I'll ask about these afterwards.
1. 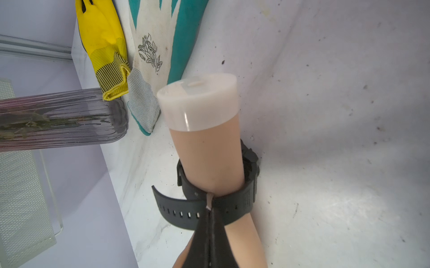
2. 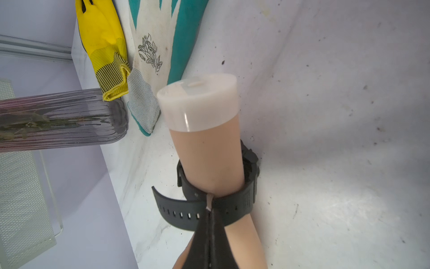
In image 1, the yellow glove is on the left.
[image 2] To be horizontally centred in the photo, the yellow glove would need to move right.
